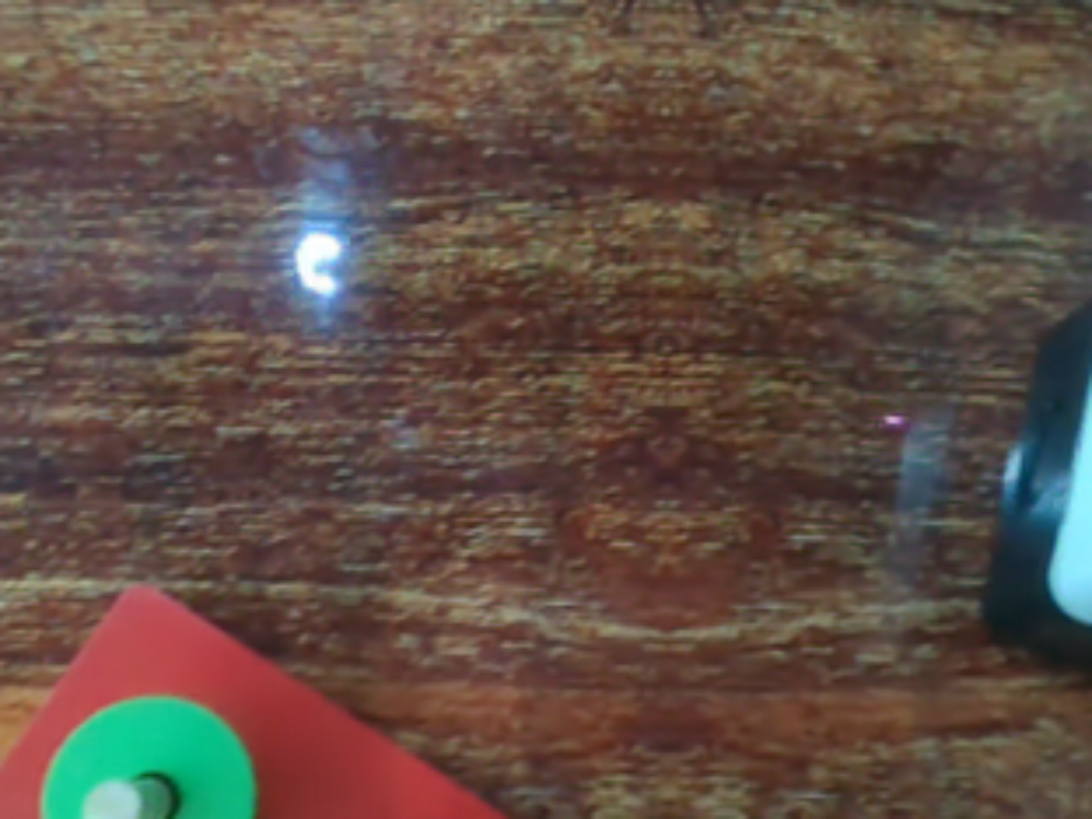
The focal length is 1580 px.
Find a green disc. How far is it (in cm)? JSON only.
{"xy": [148, 736], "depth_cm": 25.8}
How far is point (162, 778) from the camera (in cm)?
25.7
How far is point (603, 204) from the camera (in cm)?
33.3
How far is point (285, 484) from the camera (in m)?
0.313
